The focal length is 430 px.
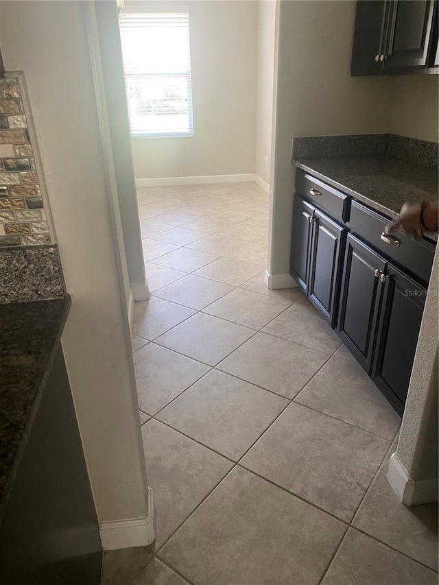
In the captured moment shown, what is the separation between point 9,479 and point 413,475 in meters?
1.33

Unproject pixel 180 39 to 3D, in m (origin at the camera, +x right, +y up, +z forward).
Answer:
(-0.54, 3.50, 5.94)

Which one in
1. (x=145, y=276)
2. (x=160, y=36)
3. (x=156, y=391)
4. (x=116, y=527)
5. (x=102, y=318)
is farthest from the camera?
(x=160, y=36)

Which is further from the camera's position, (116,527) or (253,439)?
(253,439)

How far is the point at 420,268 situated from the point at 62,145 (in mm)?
1225

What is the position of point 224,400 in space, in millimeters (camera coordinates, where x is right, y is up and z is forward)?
(24, -507, 2012)

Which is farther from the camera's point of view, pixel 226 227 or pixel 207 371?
pixel 226 227

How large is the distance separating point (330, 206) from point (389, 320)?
76 centimetres

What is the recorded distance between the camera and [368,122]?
8.93 feet

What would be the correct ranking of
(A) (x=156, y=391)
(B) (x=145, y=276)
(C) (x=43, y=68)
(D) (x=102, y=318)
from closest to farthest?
(C) (x=43, y=68), (D) (x=102, y=318), (A) (x=156, y=391), (B) (x=145, y=276)

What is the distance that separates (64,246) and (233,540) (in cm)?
107

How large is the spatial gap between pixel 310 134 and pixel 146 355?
1.68 meters

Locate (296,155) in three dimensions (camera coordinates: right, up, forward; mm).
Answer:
(488, 867, 2717)

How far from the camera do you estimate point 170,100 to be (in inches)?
246

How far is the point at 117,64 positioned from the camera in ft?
7.74

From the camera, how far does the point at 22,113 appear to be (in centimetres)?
85

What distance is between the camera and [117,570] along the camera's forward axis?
1.31 m

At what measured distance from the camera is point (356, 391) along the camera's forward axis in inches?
80.7

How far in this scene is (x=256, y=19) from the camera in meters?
5.84

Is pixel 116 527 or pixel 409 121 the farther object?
pixel 409 121

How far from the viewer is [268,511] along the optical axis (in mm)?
1478

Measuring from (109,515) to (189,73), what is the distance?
20.0 ft

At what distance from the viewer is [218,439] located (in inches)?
70.6
